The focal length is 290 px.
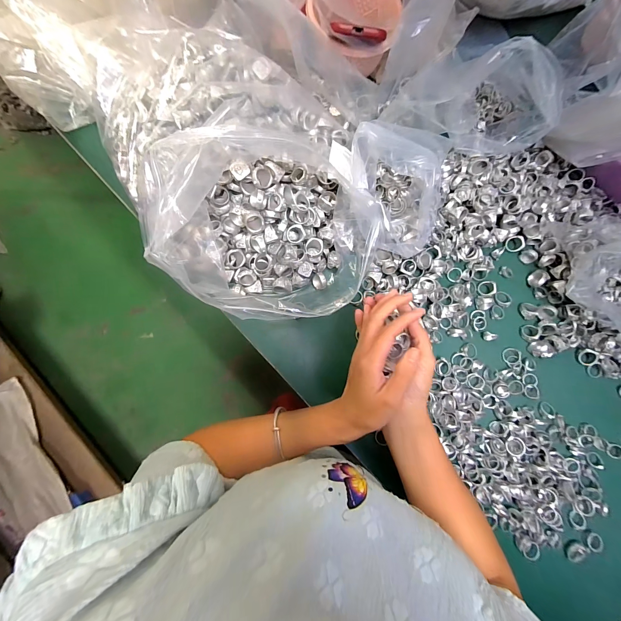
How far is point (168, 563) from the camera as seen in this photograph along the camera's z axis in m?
0.18

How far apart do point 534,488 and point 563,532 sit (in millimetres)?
70

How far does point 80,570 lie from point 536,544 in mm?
531

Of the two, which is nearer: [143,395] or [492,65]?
[492,65]

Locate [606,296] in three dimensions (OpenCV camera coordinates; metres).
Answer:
(0.437, -0.020, 0.433)

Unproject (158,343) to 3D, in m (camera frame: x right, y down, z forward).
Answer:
(-0.575, 0.123, 1.109)

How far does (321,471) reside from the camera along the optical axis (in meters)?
0.26

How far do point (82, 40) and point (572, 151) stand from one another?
2.438ft

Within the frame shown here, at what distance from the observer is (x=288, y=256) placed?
40.1cm

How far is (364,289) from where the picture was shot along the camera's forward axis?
45.7cm

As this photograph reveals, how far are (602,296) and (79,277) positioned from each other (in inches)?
55.64

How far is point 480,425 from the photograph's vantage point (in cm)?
44.3

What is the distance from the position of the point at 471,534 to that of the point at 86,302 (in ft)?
4.09

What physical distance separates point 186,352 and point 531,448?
105.0 centimetres

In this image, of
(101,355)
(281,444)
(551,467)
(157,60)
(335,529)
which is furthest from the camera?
(101,355)

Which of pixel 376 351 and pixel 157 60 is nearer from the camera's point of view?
pixel 376 351

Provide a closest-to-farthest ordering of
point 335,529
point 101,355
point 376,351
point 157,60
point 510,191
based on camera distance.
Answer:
point 335,529
point 376,351
point 157,60
point 510,191
point 101,355

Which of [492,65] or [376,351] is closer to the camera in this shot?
[376,351]

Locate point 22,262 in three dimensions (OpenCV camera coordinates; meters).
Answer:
(-1.020, -0.170, 1.040)

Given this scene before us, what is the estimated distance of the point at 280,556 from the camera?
0.637ft

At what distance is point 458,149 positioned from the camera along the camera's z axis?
0.50m

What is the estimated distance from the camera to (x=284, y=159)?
15.12 inches

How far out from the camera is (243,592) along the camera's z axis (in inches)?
6.85
